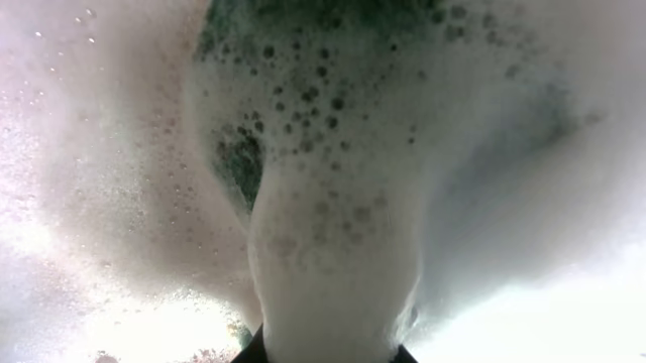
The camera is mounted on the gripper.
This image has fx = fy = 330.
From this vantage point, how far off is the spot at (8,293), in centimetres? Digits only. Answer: 7.3
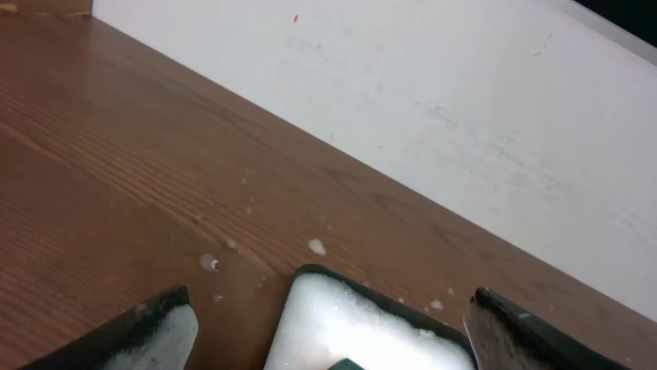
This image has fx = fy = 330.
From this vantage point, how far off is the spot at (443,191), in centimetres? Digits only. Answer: 61.4
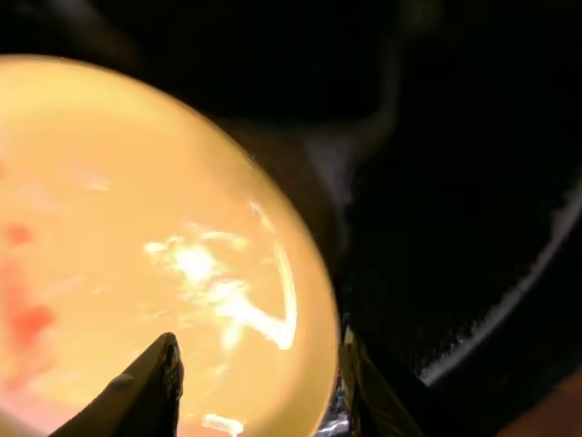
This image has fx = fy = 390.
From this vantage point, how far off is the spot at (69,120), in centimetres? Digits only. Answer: 12.4
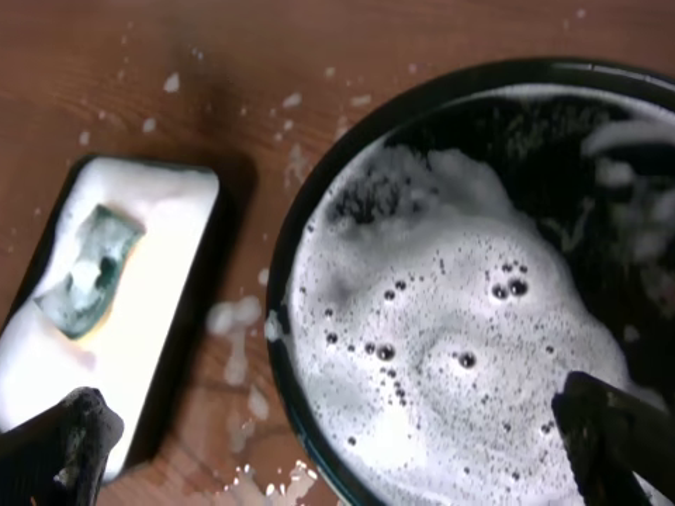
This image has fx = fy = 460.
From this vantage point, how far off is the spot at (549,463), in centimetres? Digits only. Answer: 28.8
